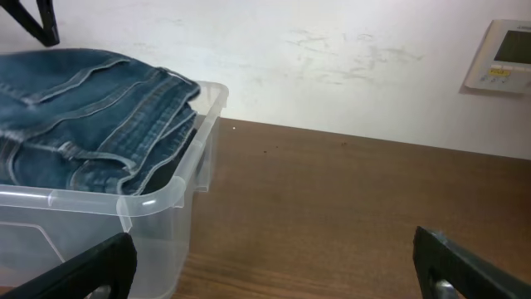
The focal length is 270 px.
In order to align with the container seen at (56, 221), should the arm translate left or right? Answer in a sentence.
The side of the gripper that the container is on is the left.
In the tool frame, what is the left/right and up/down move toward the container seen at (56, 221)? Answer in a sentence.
To line the gripper up with the container seen at (56, 221) in its own frame, it should move 13.4 cm to the left and 4.3 cm down.
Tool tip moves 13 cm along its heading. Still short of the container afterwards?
no
